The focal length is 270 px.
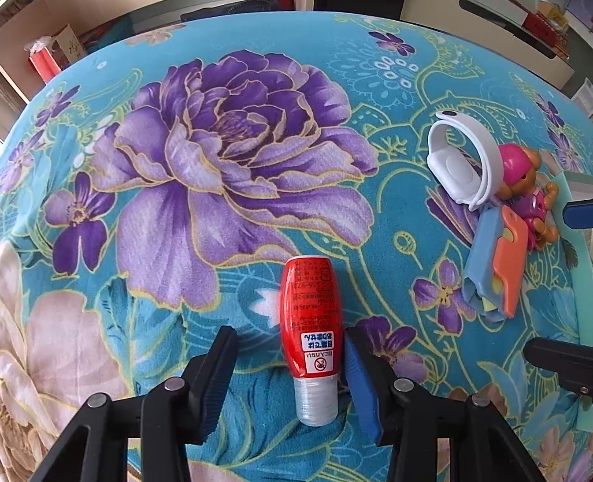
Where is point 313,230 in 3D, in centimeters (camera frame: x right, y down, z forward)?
(0.9, -0.5, 14.2)

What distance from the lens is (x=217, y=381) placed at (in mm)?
77

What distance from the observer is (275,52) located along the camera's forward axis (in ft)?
0.648

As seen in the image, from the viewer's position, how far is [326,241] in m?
0.141

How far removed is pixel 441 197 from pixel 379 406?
13.7 centimetres

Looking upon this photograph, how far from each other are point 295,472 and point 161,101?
262 millimetres

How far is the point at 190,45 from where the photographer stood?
20.7cm

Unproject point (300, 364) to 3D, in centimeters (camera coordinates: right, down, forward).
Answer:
(0.2, 5.1, 10.4)

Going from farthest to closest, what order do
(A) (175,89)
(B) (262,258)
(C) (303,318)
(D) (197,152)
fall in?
(A) (175,89), (D) (197,152), (B) (262,258), (C) (303,318)

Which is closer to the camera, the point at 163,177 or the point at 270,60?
the point at 163,177

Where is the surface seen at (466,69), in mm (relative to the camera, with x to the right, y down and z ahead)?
(186, -191, 208)

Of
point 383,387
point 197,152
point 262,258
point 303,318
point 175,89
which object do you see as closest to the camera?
point 383,387

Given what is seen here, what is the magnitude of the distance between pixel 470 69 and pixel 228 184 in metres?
0.289

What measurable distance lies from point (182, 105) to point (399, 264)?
0.609 ft

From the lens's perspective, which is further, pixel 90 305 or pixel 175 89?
pixel 175 89

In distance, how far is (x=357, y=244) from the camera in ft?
0.461

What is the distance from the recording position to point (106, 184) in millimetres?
147

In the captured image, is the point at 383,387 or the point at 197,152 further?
the point at 197,152

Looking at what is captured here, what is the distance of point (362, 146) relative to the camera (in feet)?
0.536

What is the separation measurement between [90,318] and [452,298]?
0.210 metres

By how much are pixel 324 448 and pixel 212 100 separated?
23.1 centimetres

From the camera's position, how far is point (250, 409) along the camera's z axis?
4.28 inches

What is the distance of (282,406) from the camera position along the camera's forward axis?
0.360 ft
